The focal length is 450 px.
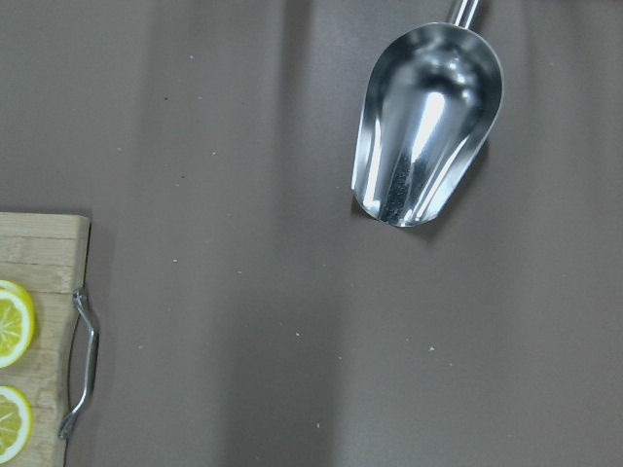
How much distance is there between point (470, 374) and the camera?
0.333 meters

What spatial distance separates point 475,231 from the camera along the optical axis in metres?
0.347

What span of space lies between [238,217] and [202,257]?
0.145ft

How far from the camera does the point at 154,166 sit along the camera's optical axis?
0.386 m

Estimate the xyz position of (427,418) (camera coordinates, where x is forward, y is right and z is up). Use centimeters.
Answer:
(33.2, 8.5, -13.8)

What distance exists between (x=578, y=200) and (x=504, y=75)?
0.114 meters

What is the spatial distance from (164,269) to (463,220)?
244 millimetres

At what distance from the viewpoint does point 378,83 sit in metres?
0.333

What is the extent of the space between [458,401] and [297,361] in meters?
0.123

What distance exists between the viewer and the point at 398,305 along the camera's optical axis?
1.136 ft

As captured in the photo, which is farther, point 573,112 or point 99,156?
point 99,156

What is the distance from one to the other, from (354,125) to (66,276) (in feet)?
0.870

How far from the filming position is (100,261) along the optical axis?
1.248 feet

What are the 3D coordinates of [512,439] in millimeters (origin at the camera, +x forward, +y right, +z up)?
(323, 144, -149)

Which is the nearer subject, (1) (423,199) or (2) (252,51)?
(1) (423,199)

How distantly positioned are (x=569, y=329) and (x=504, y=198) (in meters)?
0.106

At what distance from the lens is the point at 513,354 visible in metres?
0.331

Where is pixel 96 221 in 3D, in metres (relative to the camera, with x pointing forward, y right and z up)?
(0.386, -0.185, 0.009)

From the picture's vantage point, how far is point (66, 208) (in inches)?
15.39

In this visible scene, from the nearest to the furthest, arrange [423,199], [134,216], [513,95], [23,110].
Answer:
[423,199] → [513,95] → [134,216] → [23,110]

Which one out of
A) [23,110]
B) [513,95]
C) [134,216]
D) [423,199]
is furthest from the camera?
[23,110]

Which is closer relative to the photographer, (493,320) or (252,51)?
(493,320)

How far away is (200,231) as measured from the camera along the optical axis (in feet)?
1.225
